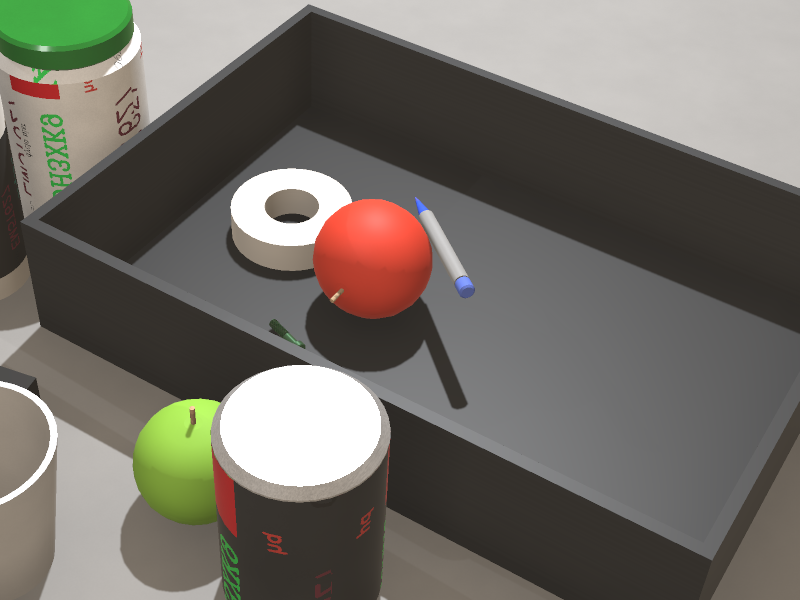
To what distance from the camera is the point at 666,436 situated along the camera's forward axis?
2.299ft

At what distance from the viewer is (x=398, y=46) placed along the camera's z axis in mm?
828

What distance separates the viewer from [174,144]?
77.5 cm

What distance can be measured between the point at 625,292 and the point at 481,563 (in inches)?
8.28

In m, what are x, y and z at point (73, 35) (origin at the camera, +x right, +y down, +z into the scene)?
(-0.170, -0.138, 0.705)

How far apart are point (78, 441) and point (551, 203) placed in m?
0.325

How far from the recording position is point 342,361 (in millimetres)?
730

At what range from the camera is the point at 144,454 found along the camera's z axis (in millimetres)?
623

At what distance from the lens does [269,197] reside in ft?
2.623

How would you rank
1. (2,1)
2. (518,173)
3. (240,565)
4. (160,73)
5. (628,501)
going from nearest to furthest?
(240,565), (628,501), (2,1), (518,173), (160,73)

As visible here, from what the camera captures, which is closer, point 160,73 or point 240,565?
point 240,565

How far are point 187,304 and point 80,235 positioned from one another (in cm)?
11.1

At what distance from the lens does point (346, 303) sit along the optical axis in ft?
2.390

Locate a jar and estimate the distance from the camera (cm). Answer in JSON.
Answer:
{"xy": [68, 88], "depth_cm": 70.9}

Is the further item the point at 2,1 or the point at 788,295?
the point at 788,295

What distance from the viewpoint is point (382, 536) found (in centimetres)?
59.1

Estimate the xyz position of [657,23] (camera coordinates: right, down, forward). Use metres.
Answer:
(0.191, -0.205, 1.000)

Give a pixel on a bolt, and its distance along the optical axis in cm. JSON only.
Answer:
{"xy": [285, 333], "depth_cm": 73.5}

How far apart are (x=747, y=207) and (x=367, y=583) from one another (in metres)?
0.319
